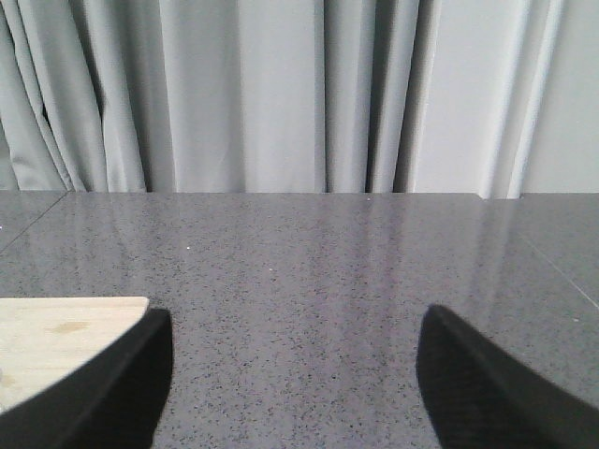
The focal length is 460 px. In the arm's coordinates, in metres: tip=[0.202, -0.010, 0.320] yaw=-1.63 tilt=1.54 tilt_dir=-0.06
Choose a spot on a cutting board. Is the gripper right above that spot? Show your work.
Cutting board: pixel (55, 341)
Going straight down, the gripper lands: below the picture
Gap right in the picture ≈ -0.211 m
Gap up in the picture ≈ 0.230 m
Picture right, in the arm's axes = (cos(yaw), sin(yaw)) = (cos(-1.63), sin(-1.63)) = (-0.059, -0.998)
Picture up, in the arm's axes = (-sin(yaw), cos(yaw)) = (0.998, -0.059)
Move = gap right × picture right + gap up × picture up = -0.211 × (-0.059, -0.998) + 0.230 × (0.998, -0.059) = (0.242, 0.197) m
New position = tip + move = (0.202, -0.010) + (0.242, 0.197) = (0.444, 0.187) m
Length of the move = √(0.242² + 0.197²) = 0.312 m
Lined up (within 0.02 m)? 0.312 ≥ 0.02, so no
